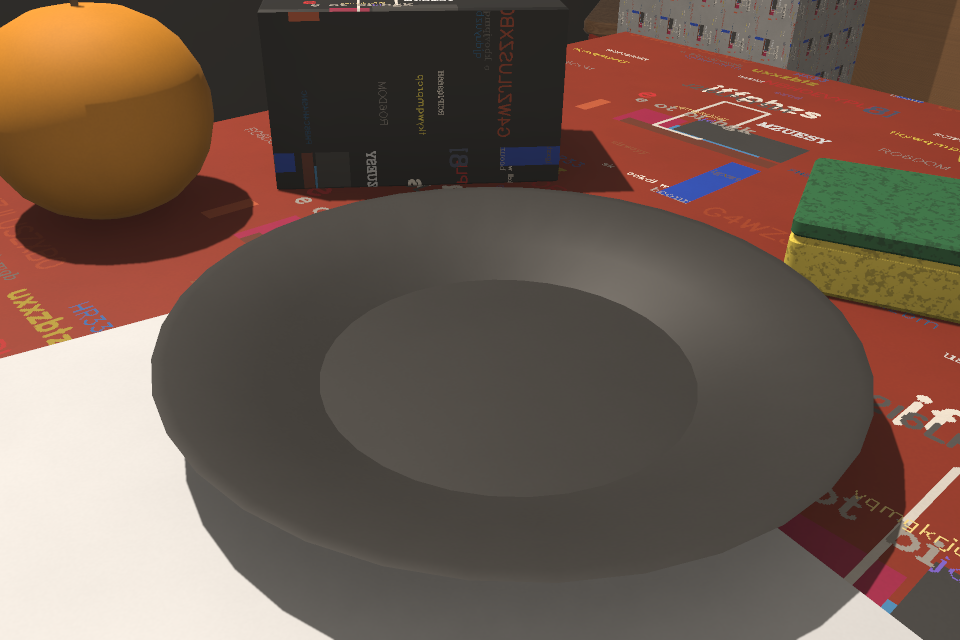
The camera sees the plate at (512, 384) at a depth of 22.3 cm.
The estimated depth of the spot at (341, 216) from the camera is 27.5 cm.
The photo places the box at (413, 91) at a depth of 32.9 cm.
